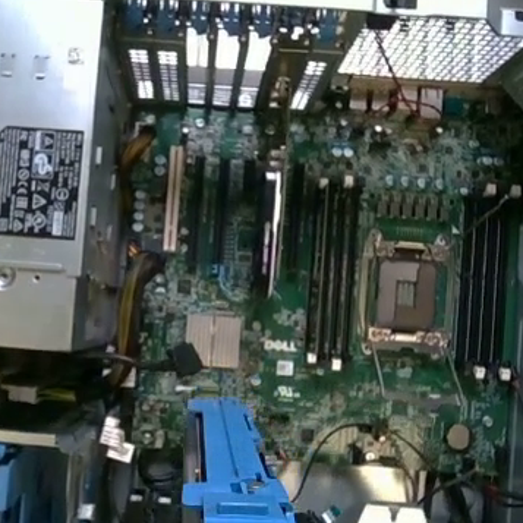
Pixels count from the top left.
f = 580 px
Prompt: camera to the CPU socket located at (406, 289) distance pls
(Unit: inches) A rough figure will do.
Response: 19

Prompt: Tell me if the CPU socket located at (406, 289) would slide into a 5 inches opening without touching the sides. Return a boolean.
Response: true

